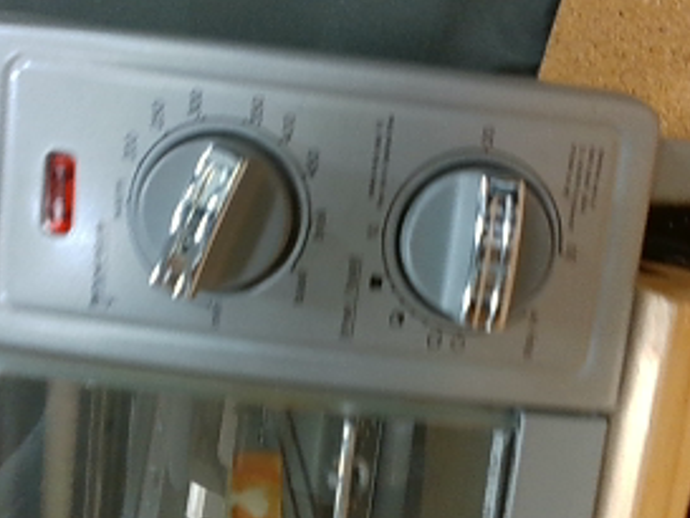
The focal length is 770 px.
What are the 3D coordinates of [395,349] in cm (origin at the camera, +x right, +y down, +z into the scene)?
(1.2, 2.2, 18.9)

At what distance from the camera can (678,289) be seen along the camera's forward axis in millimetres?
206

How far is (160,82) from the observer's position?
18.1 centimetres

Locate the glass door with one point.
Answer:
[228, 473]

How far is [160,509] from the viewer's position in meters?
0.22

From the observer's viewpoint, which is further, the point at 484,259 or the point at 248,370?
the point at 248,370

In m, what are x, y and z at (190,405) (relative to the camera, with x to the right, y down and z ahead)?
(-0.040, 0.038, 0.201)

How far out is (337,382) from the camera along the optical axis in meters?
0.19

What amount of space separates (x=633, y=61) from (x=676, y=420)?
20.1 centimetres

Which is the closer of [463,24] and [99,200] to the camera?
[99,200]

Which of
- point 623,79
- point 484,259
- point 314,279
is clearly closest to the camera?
point 484,259

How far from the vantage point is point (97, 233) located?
0.611 feet

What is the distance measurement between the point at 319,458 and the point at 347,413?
0.02 metres

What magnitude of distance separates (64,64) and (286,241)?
0.07 metres

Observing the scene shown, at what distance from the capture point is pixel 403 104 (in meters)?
0.18

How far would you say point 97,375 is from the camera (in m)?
0.20

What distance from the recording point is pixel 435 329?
0.19 meters

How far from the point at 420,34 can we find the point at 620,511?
1.041ft
